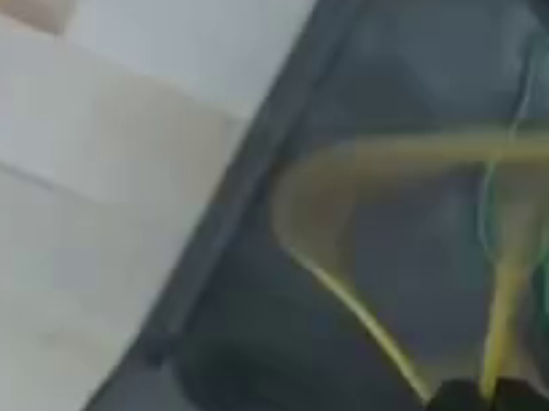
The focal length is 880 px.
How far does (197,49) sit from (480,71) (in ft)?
0.296

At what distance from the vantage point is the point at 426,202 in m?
0.286

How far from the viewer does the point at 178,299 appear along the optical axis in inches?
11.76

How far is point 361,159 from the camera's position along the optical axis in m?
0.286

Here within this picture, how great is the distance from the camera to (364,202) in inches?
11.34

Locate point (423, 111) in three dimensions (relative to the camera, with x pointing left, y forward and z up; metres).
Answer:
(-0.049, 0.282, 0.030)

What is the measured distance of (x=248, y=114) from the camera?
28.8cm

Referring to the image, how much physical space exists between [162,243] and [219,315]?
3.0cm

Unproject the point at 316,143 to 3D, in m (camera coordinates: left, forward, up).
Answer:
(-0.015, 0.287, 0.020)

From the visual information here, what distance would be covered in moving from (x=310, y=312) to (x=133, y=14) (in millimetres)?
111

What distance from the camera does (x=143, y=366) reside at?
11.96 inches

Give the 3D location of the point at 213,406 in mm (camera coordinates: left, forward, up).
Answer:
(20, 303, -70)

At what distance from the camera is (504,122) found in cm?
27.9

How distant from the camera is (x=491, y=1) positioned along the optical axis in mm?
275

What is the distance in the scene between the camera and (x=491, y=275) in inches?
11.26

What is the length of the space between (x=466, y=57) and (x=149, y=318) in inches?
5.36
